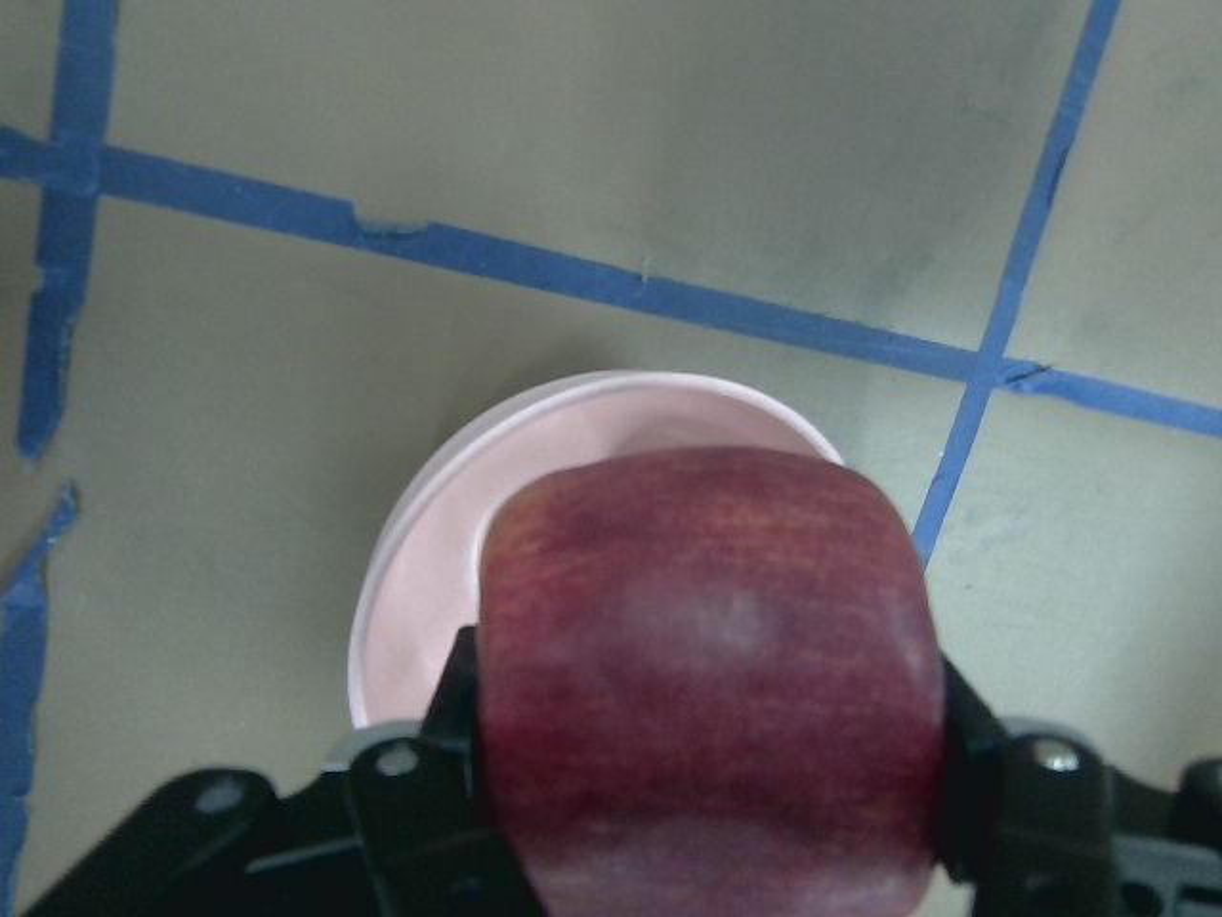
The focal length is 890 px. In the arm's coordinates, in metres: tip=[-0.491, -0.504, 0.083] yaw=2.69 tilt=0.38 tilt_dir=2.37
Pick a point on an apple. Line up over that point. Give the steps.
Apple: at (711, 663)
Spot straight below the gripper: (690, 672)
Offset right in the image ~ -0.011 m, after correcting for the viewing angle (in raw pixels, the point is right of the landing spot)
Offset up in the image ~ 0.022 m
Image right, in the arm's axes = (cos(yaw), sin(yaw)) = (cos(2.69), sin(2.69)) = (-0.900, 0.436)
Image up, in the arm's axes = (-sin(yaw), cos(yaw)) = (-0.436, -0.900)
Move = offset right * image right + offset up * image up = -0.011 * (-0.900, 0.436) + 0.022 * (-0.436, -0.900) = (0.000, -0.025) m
New position = tip + move = (-0.491, -0.504) + (0.000, -0.025) = (-0.491, -0.529) m
Length of the move = sqrt(0.000**2 + (-0.025)**2) = 0.025 m
Lined up to begin with (within 0.02 m)? 0.025 >= 0.02, so no
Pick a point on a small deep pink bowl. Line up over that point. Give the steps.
Small deep pink bowl: at (587, 419)
Spot straight below the gripper: (690, 672)
Offset right in the image ~ -0.002 m
Offset up in the image ~ 0.034 m
Image right, in the arm's axes = (cos(yaw), sin(yaw)) = (cos(2.69), sin(2.69)) = (-0.900, 0.436)
Image up, in the arm's axes = (-sin(yaw), cos(yaw)) = (-0.436, -0.900)
Move = offset right * image right + offset up * image up = -0.002 * (-0.900, 0.436) + 0.034 * (-0.436, -0.900) = (-0.013, -0.031) m
New position = tip + move = (-0.491, -0.504) + (-0.013, -0.031) = (-0.504, -0.535) m
Length of the move = sqrt((-0.013)**2 + (-0.031)**2) = 0.034 m
Lined up to begin with (within 0.02 m)? 0.034 >= 0.02, so no
